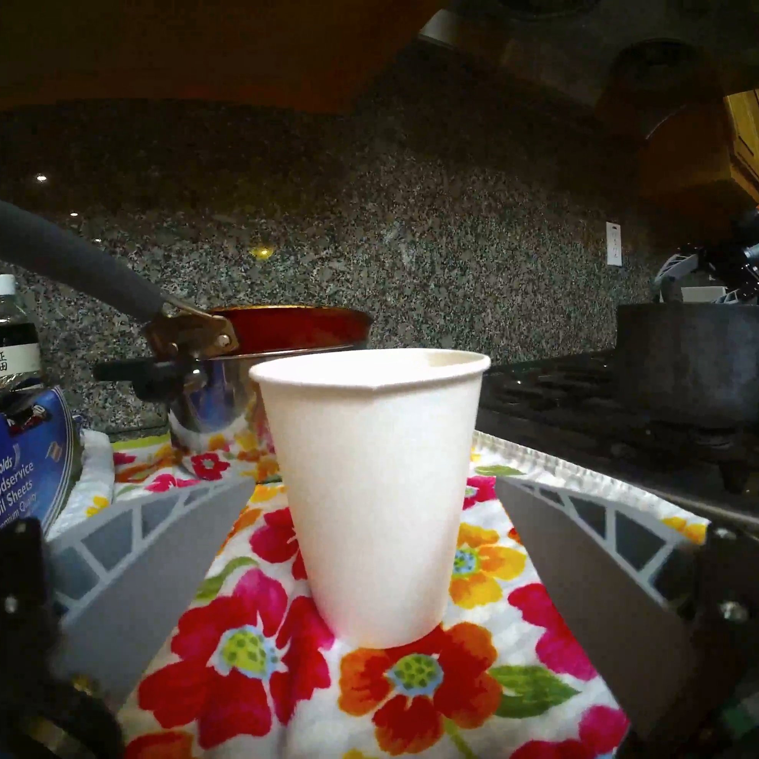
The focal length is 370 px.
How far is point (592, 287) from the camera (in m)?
0.882
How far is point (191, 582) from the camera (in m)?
0.081
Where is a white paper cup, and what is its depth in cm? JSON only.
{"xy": [372, 499], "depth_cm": 11.4}
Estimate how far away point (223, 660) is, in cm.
11.9
